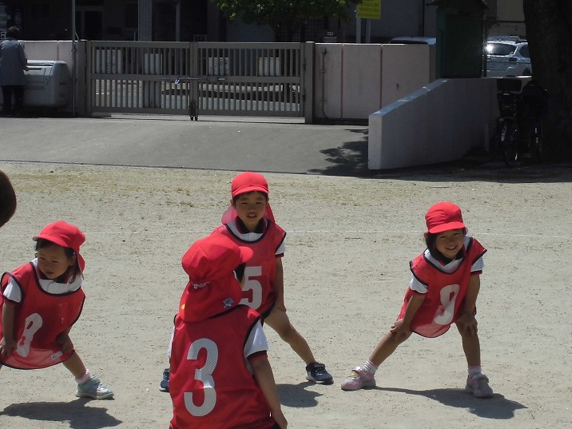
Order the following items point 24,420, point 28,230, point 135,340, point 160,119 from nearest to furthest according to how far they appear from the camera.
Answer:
point 24,420 < point 135,340 < point 28,230 < point 160,119

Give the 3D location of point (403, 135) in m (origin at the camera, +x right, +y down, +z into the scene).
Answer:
(1.93, -1.29, 18.31)

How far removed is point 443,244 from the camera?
6.11 meters

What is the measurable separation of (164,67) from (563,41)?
8813mm

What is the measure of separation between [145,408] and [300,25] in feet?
115

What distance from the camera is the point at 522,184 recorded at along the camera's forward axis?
16.2 metres

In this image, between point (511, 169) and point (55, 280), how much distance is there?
43.3 ft

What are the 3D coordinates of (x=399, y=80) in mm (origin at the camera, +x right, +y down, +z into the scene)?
(2279, -2689, 22413)

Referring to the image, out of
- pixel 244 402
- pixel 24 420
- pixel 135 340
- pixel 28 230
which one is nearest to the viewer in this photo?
pixel 244 402

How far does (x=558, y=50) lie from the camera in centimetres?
1883

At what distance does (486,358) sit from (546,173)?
36.0ft

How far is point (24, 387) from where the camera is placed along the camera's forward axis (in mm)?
6530

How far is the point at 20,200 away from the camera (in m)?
13.9

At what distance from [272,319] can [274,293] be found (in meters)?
0.17

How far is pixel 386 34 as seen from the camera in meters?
45.2

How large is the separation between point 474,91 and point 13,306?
15.5 meters

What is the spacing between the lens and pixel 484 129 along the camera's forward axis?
20.7 meters

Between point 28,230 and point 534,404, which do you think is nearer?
point 534,404

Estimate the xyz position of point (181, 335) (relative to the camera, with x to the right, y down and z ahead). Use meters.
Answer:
(-0.41, 0.47, 4.48)

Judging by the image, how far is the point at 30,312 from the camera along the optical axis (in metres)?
5.95

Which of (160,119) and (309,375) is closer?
(309,375)

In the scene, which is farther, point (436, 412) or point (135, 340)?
point (135, 340)

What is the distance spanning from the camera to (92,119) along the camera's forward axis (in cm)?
2371
